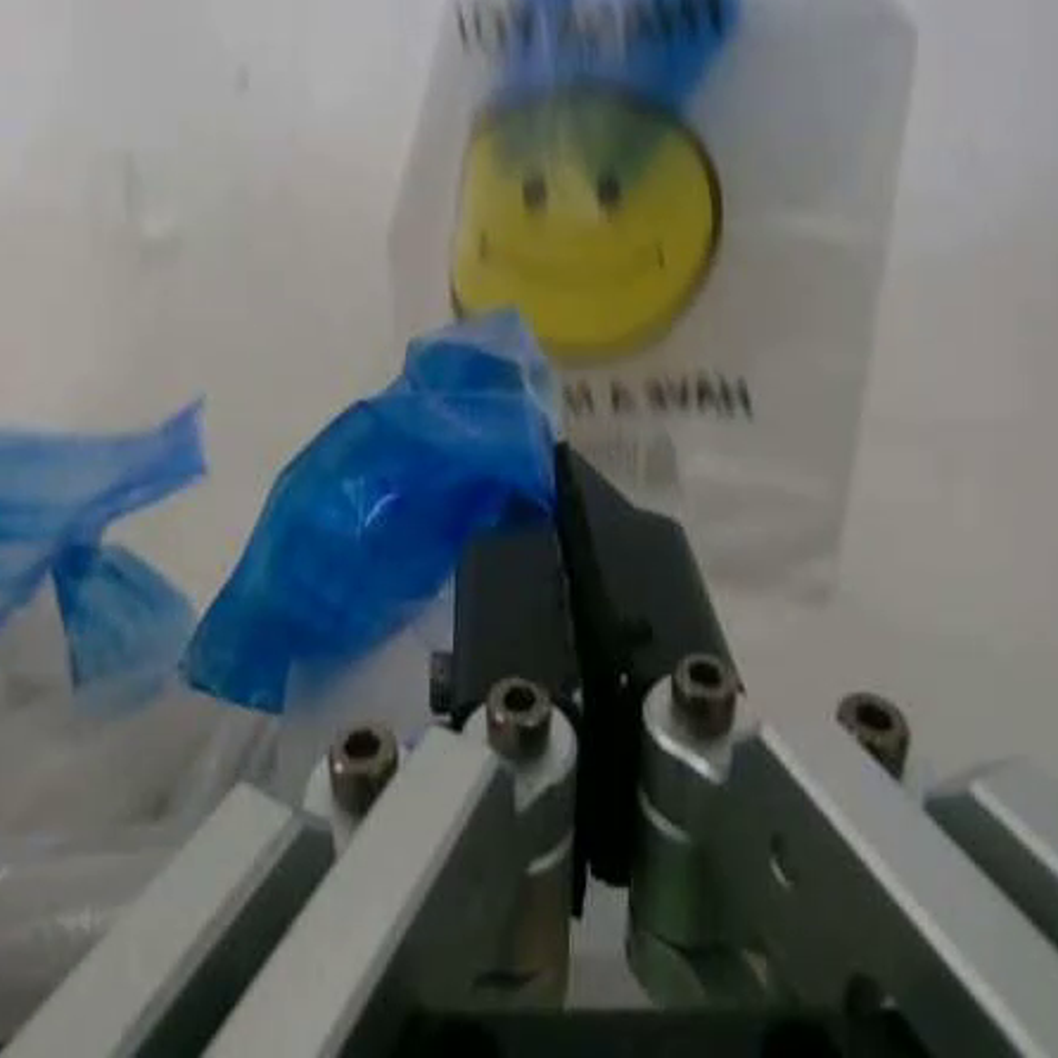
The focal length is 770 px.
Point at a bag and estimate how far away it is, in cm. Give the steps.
Position in the image: (653, 162)
Endpoints: (403, 192), (881, 269)
Size in pixels = √((881 - 403)² + (269 - 192)²) = 484 px
True size ≈ 27.0 cm
Depth = focal length · true size / size in pixels = 770 · 27.0 / 484 = 43.0 cm
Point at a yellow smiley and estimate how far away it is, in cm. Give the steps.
Position in the image: (589, 190)
Endpoints: (460, 208), (717, 241)
Size in pixels = √((717 - 460)² + (241 - 208)²) = 259 px
True size ≈ 14.0 cm
Depth = focal length · true size / size in pixels = 770 · 14.0 / 259 = 41.6 cm
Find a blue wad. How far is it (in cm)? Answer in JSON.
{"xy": [368, 523], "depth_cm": 12.7}
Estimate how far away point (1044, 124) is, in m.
0.350
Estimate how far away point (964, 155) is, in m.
0.365
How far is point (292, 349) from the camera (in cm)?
55.6
